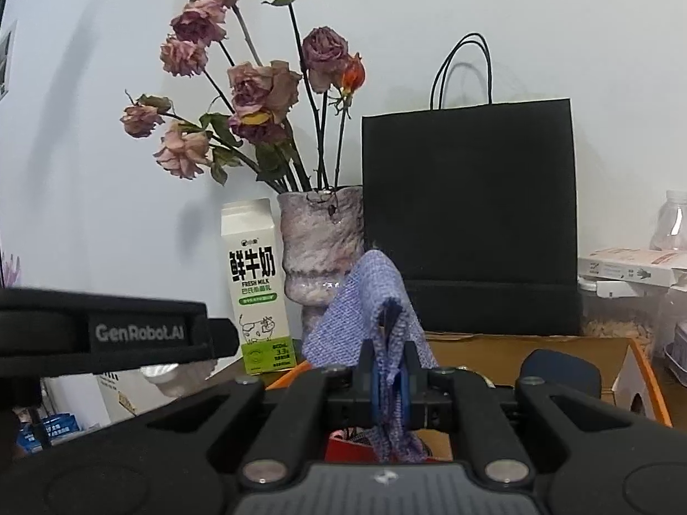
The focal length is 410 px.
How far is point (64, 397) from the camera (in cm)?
115.0
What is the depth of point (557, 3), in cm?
46.4
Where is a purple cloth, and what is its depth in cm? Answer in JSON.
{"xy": [354, 317], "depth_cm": 16.9}
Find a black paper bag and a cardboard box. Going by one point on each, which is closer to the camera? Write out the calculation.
Black paper bag: pixel (470, 195), depth: about 45.0 cm
Cardboard box: pixel (673, 269), depth: about 35.3 cm
Comparison: 35.3 < 45.0
Closer to the camera: cardboard box
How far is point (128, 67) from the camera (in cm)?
75.1
